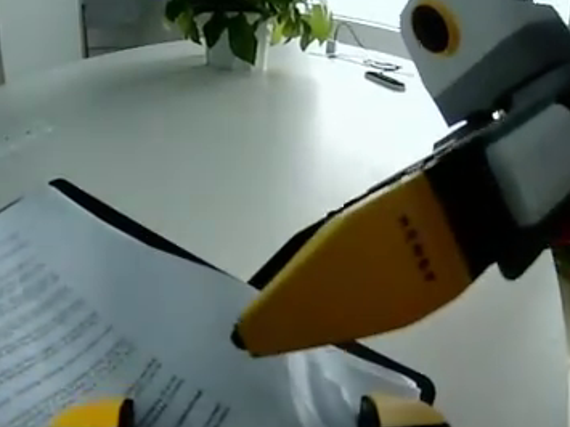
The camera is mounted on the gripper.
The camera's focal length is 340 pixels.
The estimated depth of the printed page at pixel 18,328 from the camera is 120 millimeters.
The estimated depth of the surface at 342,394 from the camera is 119 millimeters.
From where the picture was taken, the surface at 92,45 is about 2729 millimeters away.
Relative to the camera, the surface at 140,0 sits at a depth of 2342 millimeters.
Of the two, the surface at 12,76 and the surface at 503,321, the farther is the surface at 12,76.
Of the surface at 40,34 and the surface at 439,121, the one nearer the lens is the surface at 439,121.
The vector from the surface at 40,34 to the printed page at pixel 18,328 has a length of 2823 millimeters.
